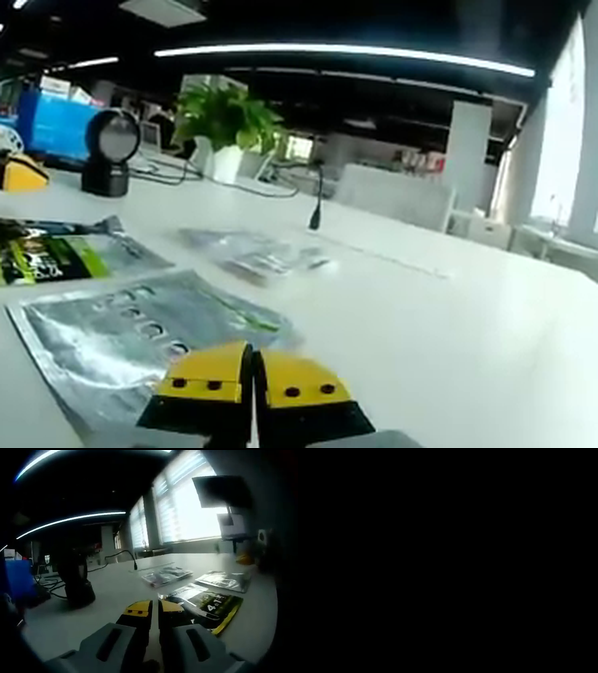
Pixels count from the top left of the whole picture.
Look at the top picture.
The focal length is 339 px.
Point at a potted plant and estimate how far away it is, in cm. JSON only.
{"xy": [230, 125], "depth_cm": 100.1}
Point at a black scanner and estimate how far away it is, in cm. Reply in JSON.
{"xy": [114, 155], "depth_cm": 48.8}
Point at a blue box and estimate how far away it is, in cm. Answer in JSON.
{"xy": [64, 127], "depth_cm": 72.4}
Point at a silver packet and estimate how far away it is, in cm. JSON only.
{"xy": [127, 327], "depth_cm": 16.8}
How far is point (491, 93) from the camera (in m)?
4.17
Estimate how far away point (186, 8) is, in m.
3.82
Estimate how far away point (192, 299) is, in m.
0.22
